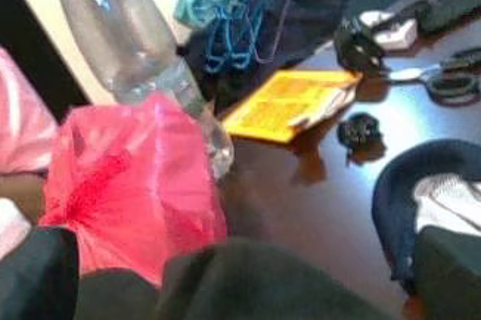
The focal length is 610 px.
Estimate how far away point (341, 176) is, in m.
0.50
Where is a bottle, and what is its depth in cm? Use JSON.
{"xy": [121, 33], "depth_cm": 50.4}
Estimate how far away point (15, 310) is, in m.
0.08
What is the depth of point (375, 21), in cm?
66.6
